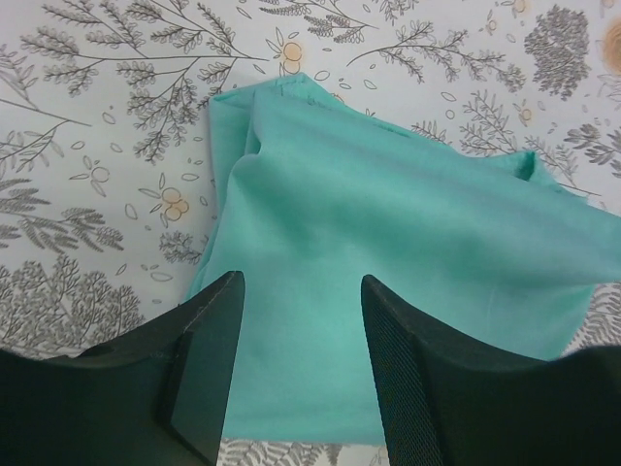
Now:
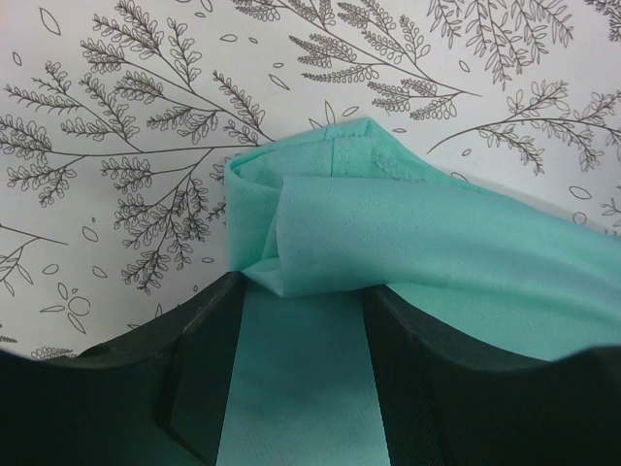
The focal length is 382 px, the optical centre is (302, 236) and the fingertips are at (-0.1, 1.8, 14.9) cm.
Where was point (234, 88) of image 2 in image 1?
[213, 15]
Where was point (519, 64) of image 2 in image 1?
[401, 9]
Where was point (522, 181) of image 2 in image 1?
[410, 87]
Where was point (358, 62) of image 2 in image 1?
[297, 2]
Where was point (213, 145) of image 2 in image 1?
[199, 55]
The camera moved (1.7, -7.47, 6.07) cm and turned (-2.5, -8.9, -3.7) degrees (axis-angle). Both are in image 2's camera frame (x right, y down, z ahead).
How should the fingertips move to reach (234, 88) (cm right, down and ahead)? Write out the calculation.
Match in image 1: (213, 15)
Lens distortion: small
Corrected for the turn = (213, 15) rotated by (2.5, 8.9, 3.7) degrees = (287, -6)
Parallax in y = -6 - 88 = -94 px
Pixels from centre = -6 - 236 = -242 px
Depth = (focal length * move down - pixels from centre * move ahead) / parallax = (382 * (-7.47) - (-242) * 6.07) / (-94) = (-2853.54 - (-1468.94)) / (-94) = -1384.6 / (-94) = 14.7 cm
Right of the camera = (x - centre x) * depth / focal length = (234 - 302) * 14.7 / 382 = -2.6 cm
Down from the camera = (y - centre y) * depth / focal length = (88 - 236) * 14.7 / 382 = -5.7 cm
From the fingertips = (right, down, depth) - fingertips = (-2.6, -5.7, 14.7) - (-0.1, 1.8, 14.9) = (-2.5, -7.5, -0.2) cm
Would the fingertips close on that exact spot? no
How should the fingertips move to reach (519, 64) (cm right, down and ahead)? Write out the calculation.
Match in image 1: (401, 9)
Lens distortion: small
Corrected for the turn = (401, 9) rotated by (2.5, 8.9, 3.7) degrees = (488, -19)
Parallax in y = -19 - 64 = -83 px
Pixels from centre = -19 - 236 = -255 px
Depth = (focal length * move down - pixels from centre * move ahead) / parallax = (382 * (-7.47) - (-255) * 6.07) / (-83) = (-2853.54 - (-1547.85)) / (-83) = -1305.69 / (-83) = 15.7 cm
Right of the camera ≈ 9.0 cm
Down from the camera ≈ -7.2 cm
From the fingertips = (right, down, depth) - fingertips = (9.0, -7.2, 15.7) - (-0.1, 1.8, 14.9) = (9.1, -9.0, 0.8) cm
Would the fingertips close on that exact spot? no
